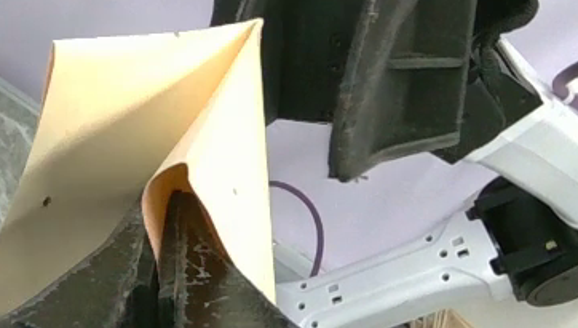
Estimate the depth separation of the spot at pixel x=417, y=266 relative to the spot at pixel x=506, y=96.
19.9 cm

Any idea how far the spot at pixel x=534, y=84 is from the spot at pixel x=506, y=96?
2.5 cm

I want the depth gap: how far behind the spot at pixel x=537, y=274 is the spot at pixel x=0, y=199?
11.6 cm

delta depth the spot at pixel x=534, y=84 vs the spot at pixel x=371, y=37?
22.3 cm

